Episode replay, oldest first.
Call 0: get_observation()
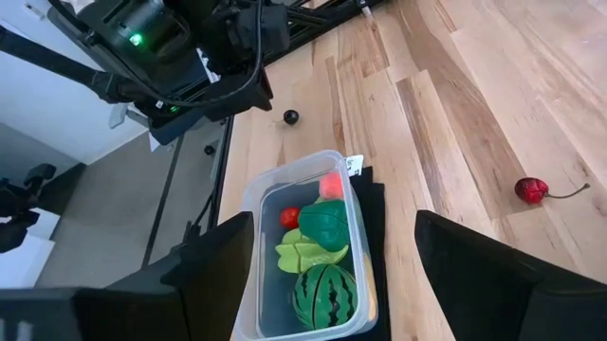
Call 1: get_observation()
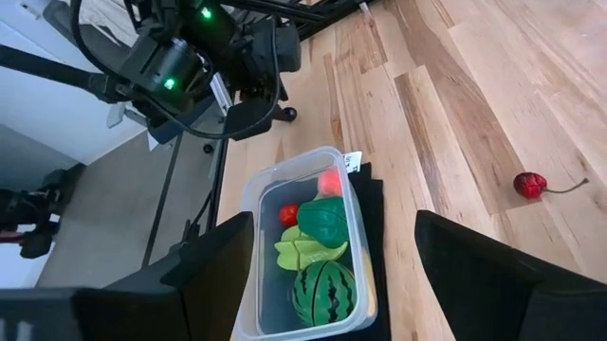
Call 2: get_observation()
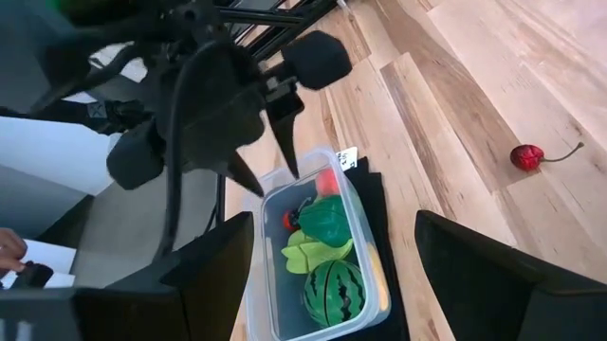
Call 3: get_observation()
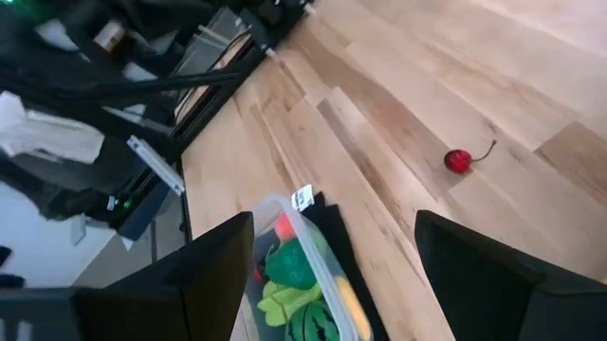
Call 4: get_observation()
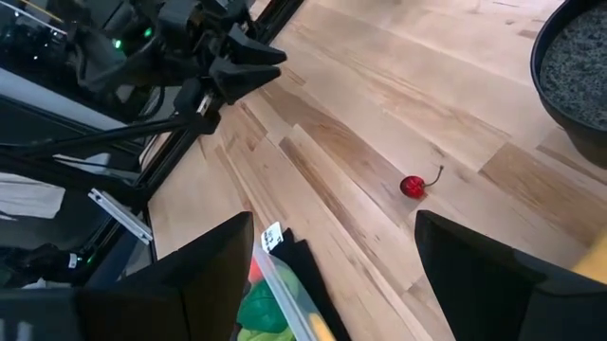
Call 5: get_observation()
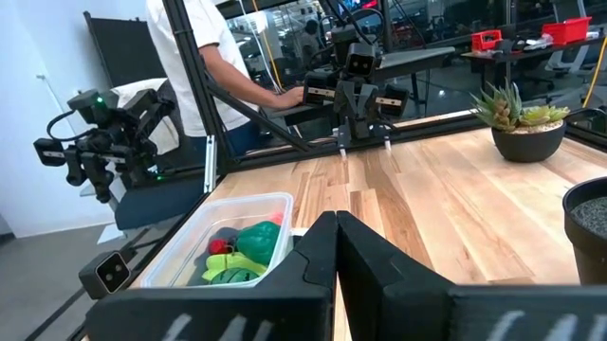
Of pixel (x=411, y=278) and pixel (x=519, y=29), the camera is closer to pixel (x=411, y=278).
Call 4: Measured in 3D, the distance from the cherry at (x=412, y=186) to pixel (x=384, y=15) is 27 cm.
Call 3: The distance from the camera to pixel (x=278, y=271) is 28 cm.
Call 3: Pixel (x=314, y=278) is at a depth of 28 cm.
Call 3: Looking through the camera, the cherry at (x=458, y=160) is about 28 cm away.
